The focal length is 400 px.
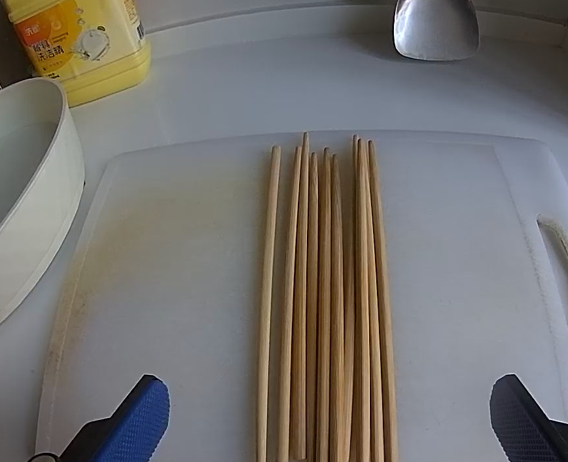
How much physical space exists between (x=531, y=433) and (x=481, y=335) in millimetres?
154

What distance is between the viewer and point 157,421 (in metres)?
0.102

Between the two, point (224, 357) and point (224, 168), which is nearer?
point (224, 357)

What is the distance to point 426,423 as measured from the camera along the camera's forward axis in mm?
188

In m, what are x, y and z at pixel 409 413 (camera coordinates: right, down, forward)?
(0.067, 0.097, 0.193)

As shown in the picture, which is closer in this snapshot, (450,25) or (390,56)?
(450,25)

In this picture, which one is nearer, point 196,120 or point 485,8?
point 196,120

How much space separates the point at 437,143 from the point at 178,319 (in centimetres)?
23.8

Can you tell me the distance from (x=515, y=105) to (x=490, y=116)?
4.3 cm

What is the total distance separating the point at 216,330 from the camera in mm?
237

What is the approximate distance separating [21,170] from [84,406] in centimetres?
26.1

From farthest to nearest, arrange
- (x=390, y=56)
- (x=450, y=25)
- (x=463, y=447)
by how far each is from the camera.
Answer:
(x=390, y=56), (x=450, y=25), (x=463, y=447)

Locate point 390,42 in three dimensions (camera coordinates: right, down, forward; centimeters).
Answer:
(11.9, -22.8, 43.3)

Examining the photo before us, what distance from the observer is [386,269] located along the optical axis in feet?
0.789

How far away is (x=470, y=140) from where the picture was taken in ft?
1.007

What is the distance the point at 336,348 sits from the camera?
0.693 ft

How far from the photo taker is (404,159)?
0.982 ft

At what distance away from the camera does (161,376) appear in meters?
0.224

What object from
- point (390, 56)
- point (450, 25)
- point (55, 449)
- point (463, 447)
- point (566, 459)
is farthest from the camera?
point (390, 56)

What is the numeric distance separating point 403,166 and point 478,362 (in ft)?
0.510

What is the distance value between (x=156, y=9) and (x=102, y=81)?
11.2cm

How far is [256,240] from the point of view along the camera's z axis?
27.1 cm

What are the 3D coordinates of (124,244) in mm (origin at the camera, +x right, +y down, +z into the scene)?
(-121, 7, 287)
